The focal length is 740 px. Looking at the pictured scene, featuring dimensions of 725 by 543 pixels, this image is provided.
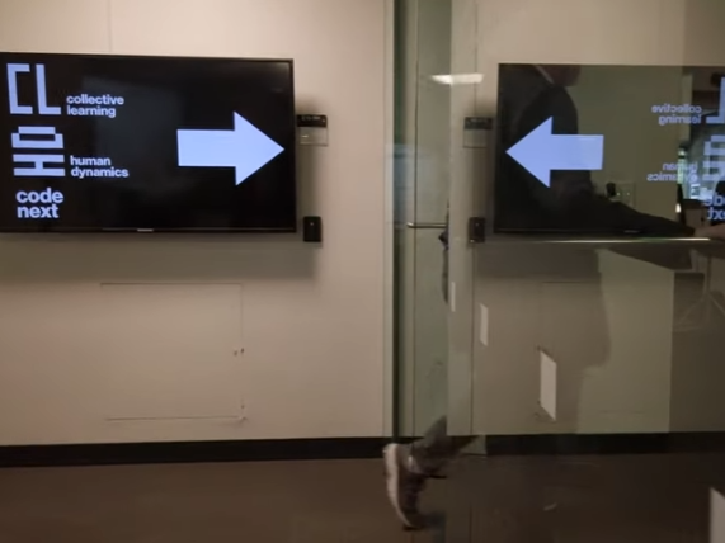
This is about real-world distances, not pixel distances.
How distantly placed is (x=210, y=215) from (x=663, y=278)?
78.7 inches

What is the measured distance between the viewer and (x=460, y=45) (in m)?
2.80

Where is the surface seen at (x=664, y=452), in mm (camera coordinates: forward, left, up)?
(3270, -1365, -818)

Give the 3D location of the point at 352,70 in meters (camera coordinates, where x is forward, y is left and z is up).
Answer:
(3.27, 0.04, 0.89)

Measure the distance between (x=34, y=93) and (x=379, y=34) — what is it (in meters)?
1.45

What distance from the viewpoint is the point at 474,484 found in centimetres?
284

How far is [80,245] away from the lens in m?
3.30

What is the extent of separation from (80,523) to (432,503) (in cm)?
131

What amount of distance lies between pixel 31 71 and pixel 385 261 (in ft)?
5.44

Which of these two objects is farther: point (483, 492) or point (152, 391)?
point (152, 391)

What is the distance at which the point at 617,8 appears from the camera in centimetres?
309

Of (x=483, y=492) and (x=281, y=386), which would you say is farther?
(x=281, y=386)

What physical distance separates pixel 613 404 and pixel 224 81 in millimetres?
2221

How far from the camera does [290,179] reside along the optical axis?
319 centimetres

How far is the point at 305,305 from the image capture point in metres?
3.37

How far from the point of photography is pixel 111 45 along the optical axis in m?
3.21

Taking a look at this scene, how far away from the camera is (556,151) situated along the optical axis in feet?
10.1

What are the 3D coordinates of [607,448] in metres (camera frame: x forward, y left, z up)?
(3.25, -1.10, -0.79)

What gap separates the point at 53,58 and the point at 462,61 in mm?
1658

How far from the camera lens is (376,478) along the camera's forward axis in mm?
3208
